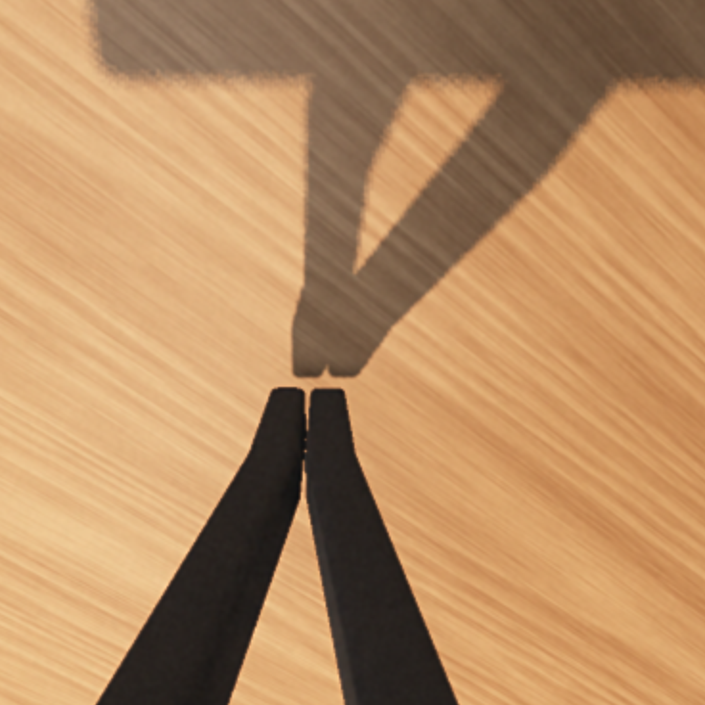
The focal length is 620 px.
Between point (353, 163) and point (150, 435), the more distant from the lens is point (150, 435).
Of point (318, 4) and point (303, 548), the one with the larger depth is point (303, 548).
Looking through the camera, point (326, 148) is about 12.5 centimetres away.
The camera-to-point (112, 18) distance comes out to 11.3 centimetres.
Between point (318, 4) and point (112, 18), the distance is 4.0 centimetres.
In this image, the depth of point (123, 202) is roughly 12.9 centimetres.
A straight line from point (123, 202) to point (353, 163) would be 4.9 centimetres long.
